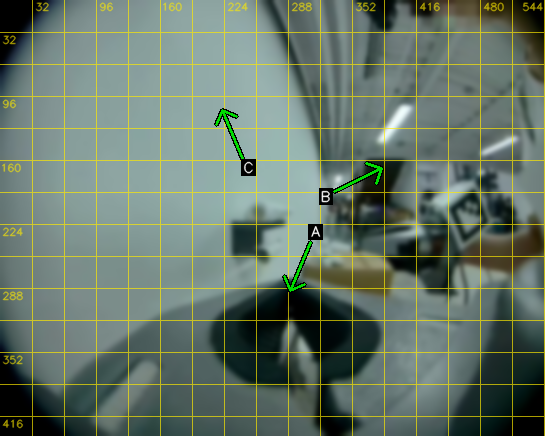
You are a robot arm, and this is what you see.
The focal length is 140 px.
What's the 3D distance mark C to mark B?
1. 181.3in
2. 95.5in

1.

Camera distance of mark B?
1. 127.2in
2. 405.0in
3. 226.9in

1.

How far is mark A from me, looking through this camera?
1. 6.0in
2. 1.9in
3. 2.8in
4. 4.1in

4.

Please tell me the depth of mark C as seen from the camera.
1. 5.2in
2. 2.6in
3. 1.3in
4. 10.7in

4.

